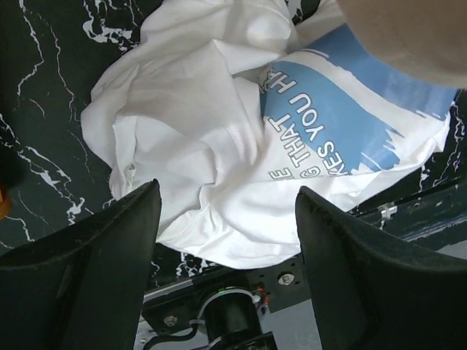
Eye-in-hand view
Side offset from my fingertips to the beige garment at 425,3?
Options: 0.06 m left | 0.06 m right
Answer:
0.06 m right
The cloth at 174,115 — how far ahead of the fingertips along the approach axis?
Options: 0.04 m | 0.02 m | 0.01 m
Answer:
0.04 m
How far away along the pointing direction is the beige garment at 425,3 from the gripper fingertips? Round it.
Answer:
0.02 m
Is the gripper more to the left than the cloth at 174,115 is?
Options: No | Yes
Answer:
No
